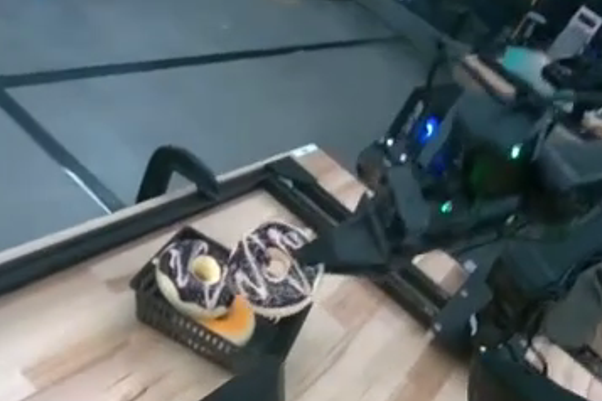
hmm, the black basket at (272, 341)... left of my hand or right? left
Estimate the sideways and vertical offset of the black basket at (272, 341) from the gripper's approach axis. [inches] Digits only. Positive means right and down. -2.8, 7.2
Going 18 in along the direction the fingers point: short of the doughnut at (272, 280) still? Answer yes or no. no
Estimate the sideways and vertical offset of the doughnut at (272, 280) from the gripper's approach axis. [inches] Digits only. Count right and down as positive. -2.6, 4.3
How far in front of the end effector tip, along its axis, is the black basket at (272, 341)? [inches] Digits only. 15.2
